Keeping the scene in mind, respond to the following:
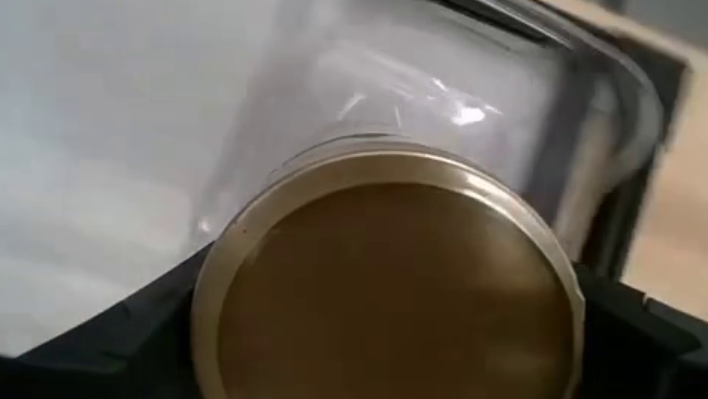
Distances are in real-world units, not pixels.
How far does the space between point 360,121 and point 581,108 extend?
0.149 metres

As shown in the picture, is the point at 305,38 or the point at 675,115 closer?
the point at 305,38

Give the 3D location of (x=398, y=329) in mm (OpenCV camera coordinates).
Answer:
(7, 20, 77)

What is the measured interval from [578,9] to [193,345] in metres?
0.327

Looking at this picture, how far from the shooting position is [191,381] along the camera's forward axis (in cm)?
7.4

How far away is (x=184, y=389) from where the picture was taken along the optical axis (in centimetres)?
7.3

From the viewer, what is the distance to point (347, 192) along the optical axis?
0.242ft

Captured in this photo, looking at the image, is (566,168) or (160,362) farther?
(566,168)

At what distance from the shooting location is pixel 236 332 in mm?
75

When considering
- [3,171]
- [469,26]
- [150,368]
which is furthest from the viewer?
[469,26]

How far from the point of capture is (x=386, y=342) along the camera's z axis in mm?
78

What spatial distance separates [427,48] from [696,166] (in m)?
0.210

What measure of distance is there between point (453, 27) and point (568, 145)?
0.360 ft

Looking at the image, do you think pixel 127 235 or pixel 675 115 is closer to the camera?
pixel 127 235

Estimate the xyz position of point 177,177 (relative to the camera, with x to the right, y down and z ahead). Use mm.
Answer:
(-107, -14, 284)

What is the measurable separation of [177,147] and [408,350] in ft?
0.794

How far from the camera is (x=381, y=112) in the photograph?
30.8 centimetres

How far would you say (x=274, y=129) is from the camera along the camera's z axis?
0.968 ft

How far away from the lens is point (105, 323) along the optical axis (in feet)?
0.209

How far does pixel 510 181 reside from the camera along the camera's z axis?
1.086 feet

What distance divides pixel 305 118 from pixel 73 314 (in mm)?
180

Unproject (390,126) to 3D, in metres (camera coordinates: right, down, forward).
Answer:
(0.023, -0.047, 0.310)

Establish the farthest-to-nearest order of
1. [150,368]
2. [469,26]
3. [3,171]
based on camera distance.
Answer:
1. [469,26]
2. [3,171]
3. [150,368]
